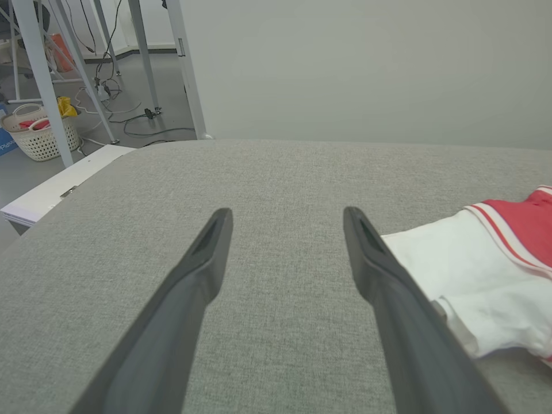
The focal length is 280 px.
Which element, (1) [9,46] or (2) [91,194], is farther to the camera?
(1) [9,46]

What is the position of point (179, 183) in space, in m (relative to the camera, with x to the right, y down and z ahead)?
(-0.109, -0.026, 0.314)

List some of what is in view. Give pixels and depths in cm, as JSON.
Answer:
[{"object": "white basket", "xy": [44, 135], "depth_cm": 107.9}]

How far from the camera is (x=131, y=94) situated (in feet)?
5.898

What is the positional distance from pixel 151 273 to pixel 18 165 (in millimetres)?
1392

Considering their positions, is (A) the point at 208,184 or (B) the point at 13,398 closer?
(B) the point at 13,398

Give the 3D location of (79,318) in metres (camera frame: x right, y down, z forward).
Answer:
(-0.138, 0.078, 0.194)

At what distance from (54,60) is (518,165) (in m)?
3.120

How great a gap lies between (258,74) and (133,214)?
41.7 cm

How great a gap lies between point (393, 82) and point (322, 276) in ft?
1.549

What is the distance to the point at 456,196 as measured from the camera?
266mm

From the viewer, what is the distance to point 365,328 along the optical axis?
175 mm

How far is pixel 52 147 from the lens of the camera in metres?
1.120

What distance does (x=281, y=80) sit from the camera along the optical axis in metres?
0.566

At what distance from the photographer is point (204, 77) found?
595 millimetres

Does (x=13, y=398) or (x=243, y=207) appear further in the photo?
(x=243, y=207)

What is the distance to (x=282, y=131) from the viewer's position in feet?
2.100

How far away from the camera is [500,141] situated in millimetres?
551
